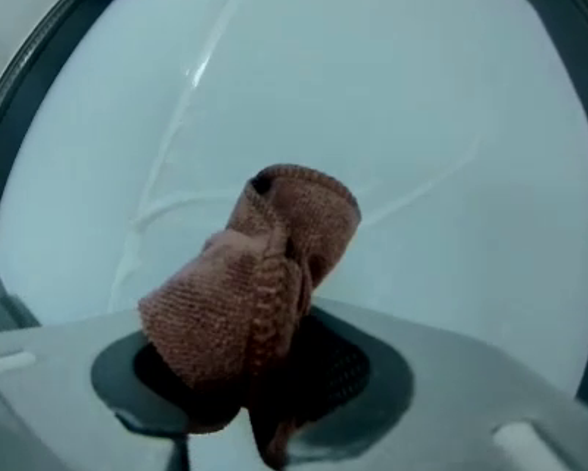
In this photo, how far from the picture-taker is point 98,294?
0.15 m

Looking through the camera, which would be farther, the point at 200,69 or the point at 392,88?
the point at 200,69

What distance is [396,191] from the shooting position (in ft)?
0.45

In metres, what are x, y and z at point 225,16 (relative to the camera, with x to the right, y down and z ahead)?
(-0.071, -0.249, 0.168)

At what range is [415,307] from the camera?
5.13 inches

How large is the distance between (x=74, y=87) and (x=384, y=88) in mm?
442

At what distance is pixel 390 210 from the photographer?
136mm

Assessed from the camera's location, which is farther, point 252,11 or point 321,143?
point 252,11

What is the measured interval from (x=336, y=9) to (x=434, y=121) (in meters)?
0.15

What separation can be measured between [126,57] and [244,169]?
26.6cm

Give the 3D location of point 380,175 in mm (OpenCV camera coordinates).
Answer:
(57, -37, 138)

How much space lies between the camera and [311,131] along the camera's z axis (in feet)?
0.48

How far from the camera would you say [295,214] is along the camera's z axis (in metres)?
0.08

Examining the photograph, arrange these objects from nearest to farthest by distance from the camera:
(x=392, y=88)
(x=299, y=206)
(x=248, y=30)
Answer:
(x=299, y=206) → (x=392, y=88) → (x=248, y=30)

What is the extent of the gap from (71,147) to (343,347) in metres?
0.34

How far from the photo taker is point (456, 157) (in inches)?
5.24

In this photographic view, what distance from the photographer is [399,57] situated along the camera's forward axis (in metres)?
0.14
